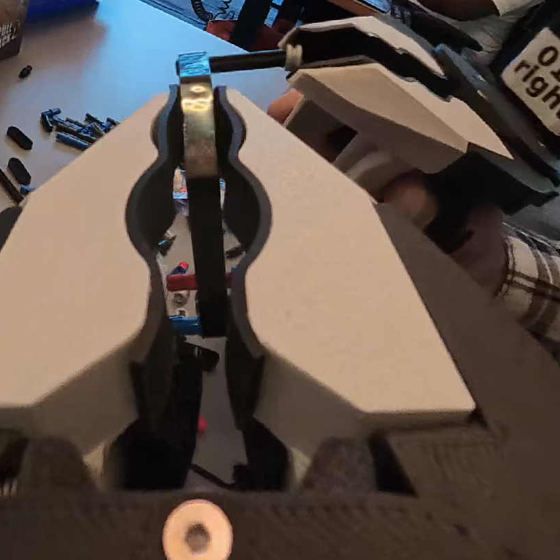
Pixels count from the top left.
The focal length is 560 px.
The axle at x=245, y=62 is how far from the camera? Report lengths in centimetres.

About 15.3 centimetres from the camera.

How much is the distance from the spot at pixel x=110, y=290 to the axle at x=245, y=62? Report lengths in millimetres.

roughly 101 millimetres

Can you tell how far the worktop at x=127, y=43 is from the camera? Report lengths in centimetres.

I'd say 53.1 centimetres.

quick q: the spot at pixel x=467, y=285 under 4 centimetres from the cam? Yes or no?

no

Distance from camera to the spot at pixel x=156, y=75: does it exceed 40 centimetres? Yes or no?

yes

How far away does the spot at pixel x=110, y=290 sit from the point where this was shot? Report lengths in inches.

I'd say 3.1 inches.

